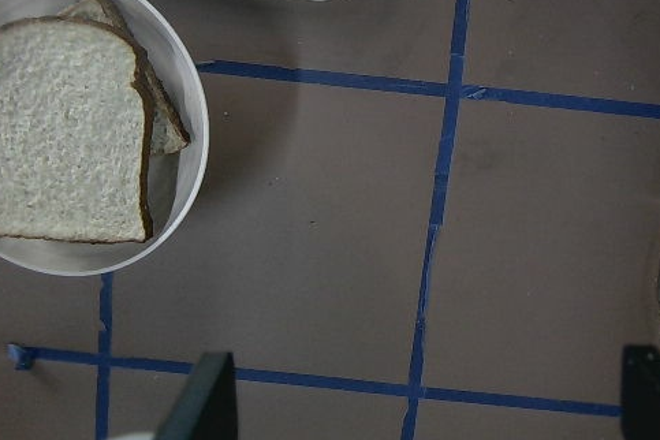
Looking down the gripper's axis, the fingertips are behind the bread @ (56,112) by 24.8 centimeters.
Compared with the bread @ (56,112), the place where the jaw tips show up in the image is lower.
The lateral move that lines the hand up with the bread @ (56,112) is 21.6 centimeters left.
